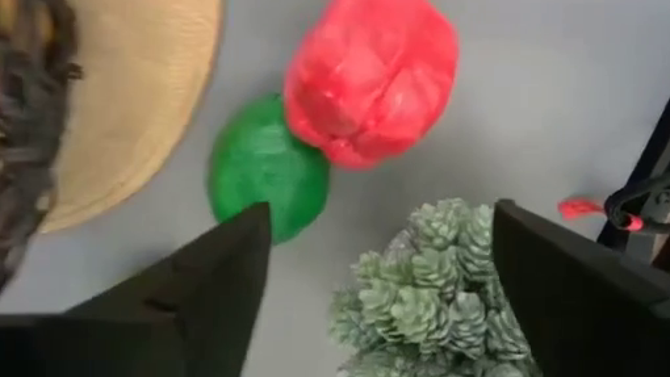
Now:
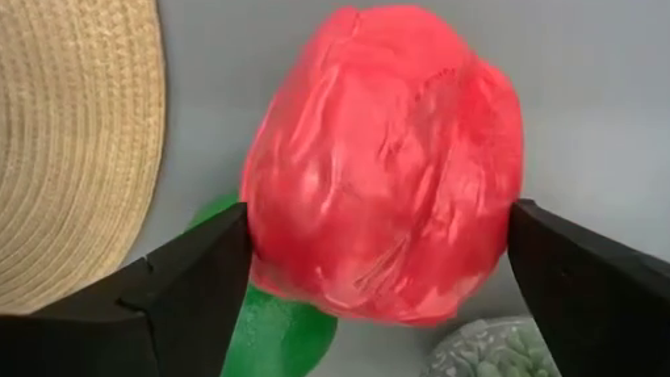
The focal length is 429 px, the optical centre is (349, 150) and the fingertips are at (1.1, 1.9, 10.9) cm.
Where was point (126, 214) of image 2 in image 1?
[179, 118]
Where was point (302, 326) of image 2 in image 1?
[309, 179]
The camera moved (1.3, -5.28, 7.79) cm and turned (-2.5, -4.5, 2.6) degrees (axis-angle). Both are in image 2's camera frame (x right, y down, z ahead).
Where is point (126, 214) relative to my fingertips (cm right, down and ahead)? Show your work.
In image 1: (179, 118)
Lens distortion: small
Corrected for the turn = (179, 118) rotated by (2.5, 4.5, -2.6) degrees = (215, 107)
Shift in y = 107 - 214 = -107 px
Pixels from centre = 107 - 150 = -43 px
Depth = (focal length × move down - pixels from centre × move ahead) / shift = (429 × (-5.28) - (-43) × 7.79) / (-107) = (-2265.12 - (-334.97)) / (-107) = -1930.15 / (-107) = 18.0 cm
Right of the camera = (x - centre x) × depth / focal length = (126 - 349) × 18.0 / 429 = -9.4 cm
Down from the camera = (y - centre y) × depth / focal length = (214 - 150) × 18.0 / 429 = 2.7 cm
From the fingertips = (right, down, depth) - fingertips = (-9.4, 2.7, 18.0) - (1.1, 1.9, 10.9) = (-10.5, 0.8, 7.1) cm
Between the fingers? no
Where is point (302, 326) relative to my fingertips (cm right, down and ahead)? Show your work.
In image 1: (309, 179)
Lens distortion: small
Corrected for the turn = (309, 179) rotated by (2.5, 4.5, -2.6) degrees = (344, 161)
Shift in y = 161 - 326 = -165 px
Pixels from centre = 161 - 150 = 11 px
Depth = (focal length × move down - pixels from centre × move ahead) / shift = (429 × (-5.28) - 11 × 7.79) / (-165) = (-2265.12 - 85.69) / (-165) = -2350.81 / (-165) = 14.2 cm
Right of the camera = (x - centre x) × depth / focal length = (302 - 349) × 14.2 / 429 = -1.6 cm
Down from the camera = (y - centre y) × depth / focal length = (326 - 150) × 14.2 / 429 = 5.8 cm
From the fingertips = (right, down, depth) - fingertips = (-1.6, 5.8, 14.2) - (1.1, 1.9, 10.9) = (-2.7, 3.9, 3.3) cm
Between the fingers? no
